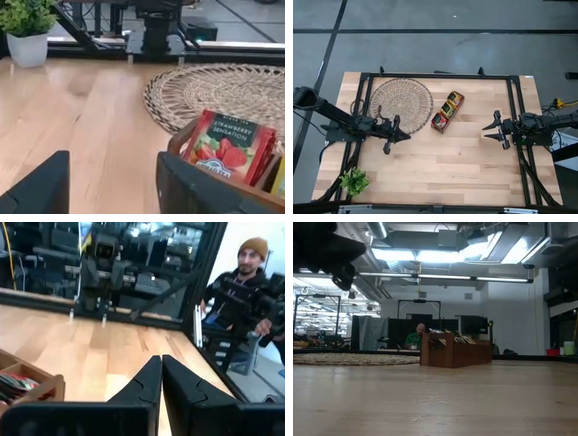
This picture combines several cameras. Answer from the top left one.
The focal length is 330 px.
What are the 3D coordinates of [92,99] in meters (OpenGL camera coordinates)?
(-0.084, 0.012, -0.546)

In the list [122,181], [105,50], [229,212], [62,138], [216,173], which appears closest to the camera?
[229,212]

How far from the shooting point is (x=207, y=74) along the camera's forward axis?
67.3 cm

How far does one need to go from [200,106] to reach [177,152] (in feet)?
0.65

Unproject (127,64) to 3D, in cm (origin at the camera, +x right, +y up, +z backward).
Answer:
(-3.5, 9.2, -72.2)

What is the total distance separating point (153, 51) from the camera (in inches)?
29.29

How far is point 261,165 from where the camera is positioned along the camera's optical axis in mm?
314

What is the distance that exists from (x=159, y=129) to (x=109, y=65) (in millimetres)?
288

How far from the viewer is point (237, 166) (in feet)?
1.05

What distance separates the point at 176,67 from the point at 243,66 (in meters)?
0.14

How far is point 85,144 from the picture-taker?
16.48 inches

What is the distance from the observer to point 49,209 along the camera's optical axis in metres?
0.07

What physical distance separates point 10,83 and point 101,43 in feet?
0.83

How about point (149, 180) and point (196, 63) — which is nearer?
point (149, 180)

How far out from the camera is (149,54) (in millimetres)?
732

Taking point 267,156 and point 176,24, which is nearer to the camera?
point 267,156

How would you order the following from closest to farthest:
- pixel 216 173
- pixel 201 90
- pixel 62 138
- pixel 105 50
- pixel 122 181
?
pixel 216 173 < pixel 122 181 < pixel 62 138 < pixel 201 90 < pixel 105 50

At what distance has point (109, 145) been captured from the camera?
42.0 centimetres

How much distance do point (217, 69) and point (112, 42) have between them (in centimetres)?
24.8

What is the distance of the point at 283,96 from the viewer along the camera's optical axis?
23.15 inches

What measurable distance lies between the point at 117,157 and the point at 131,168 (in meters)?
0.03

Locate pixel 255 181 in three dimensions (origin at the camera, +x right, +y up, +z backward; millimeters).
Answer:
(97, -65, -309)

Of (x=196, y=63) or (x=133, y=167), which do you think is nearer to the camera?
(x=133, y=167)
